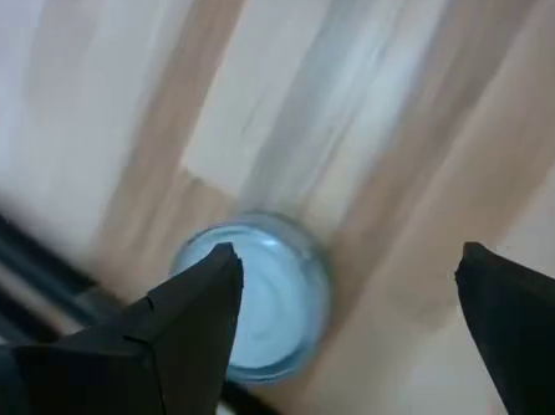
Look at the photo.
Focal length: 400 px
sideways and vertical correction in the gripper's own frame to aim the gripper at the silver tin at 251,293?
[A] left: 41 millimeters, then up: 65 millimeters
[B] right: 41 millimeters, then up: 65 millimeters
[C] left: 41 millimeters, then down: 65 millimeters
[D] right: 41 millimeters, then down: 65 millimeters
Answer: C
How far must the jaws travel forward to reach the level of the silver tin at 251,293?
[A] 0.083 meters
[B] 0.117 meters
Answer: A
